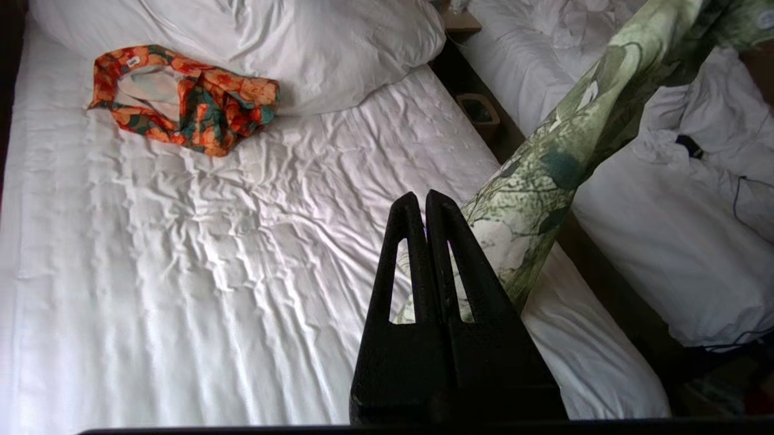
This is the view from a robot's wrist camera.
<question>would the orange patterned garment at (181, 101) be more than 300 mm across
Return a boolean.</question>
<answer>False</answer>
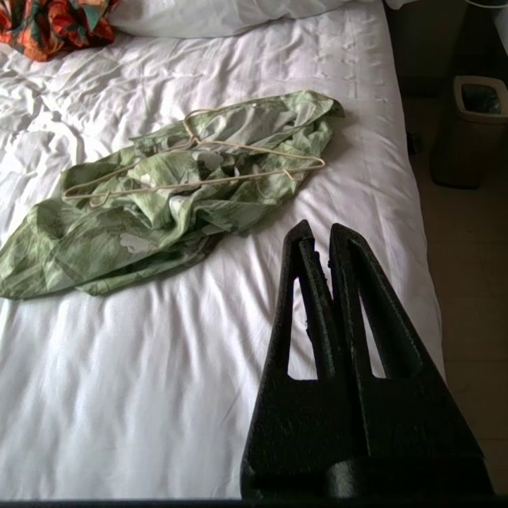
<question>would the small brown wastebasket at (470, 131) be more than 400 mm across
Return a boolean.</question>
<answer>False</answer>
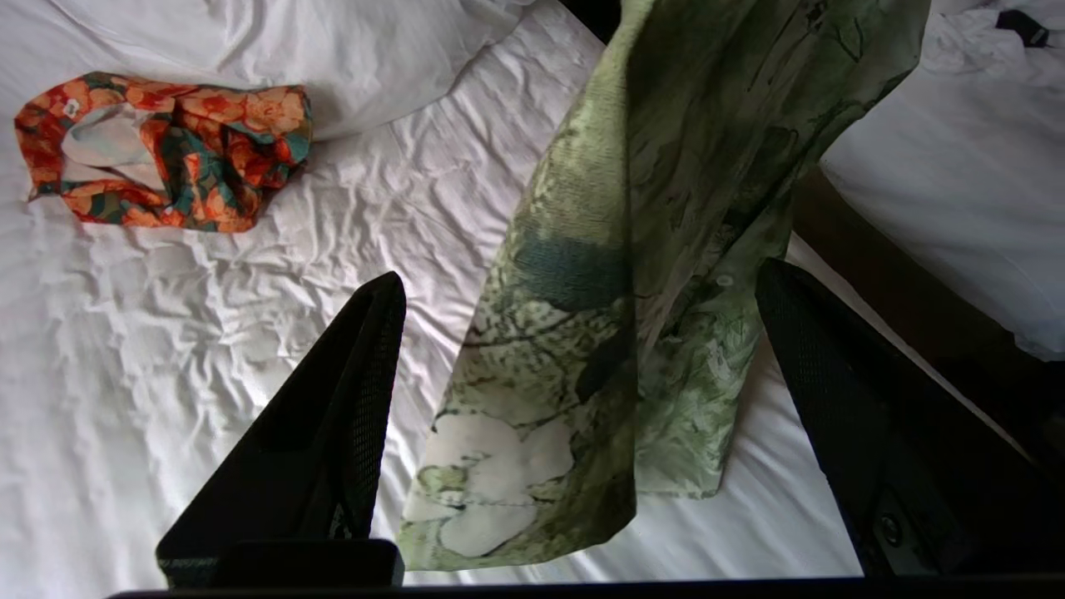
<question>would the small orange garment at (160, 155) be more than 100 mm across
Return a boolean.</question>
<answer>True</answer>
